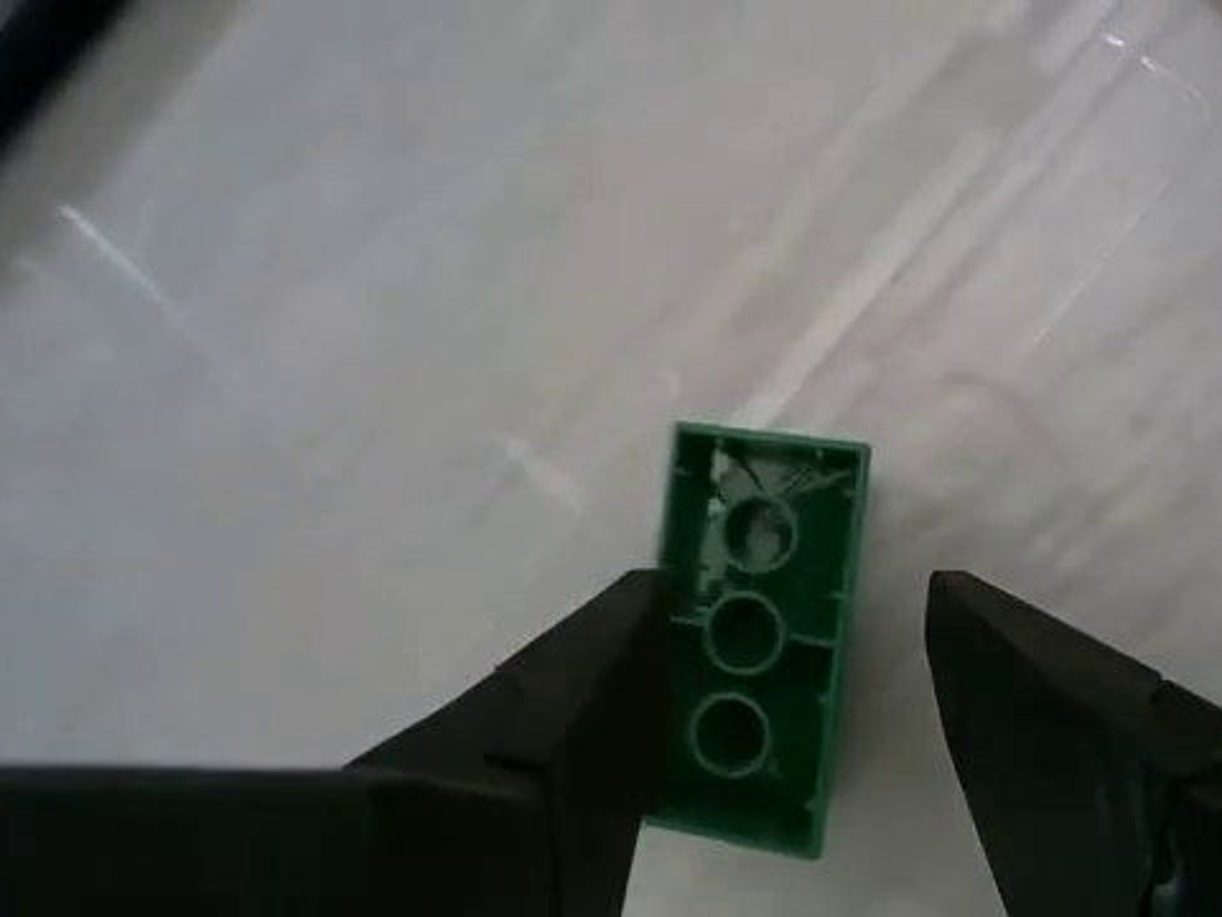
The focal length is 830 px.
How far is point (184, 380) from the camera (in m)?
0.17
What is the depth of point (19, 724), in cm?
17.2
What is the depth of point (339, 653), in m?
0.16
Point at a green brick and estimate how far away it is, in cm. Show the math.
Position in the image: (770, 487)
Endpoints: (724, 839), (774, 434)
Size in the image = sqrt((774 - 724)^2 + (839 - 434)^2) = 408 px
Physical size: about 6.1 cm
Depth = focal length * physical size / size in the image = 830 * 6.1 / 408 = 12.4 cm
